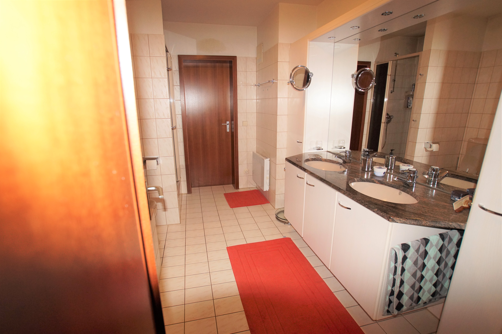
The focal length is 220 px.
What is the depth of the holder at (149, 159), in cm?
237.9
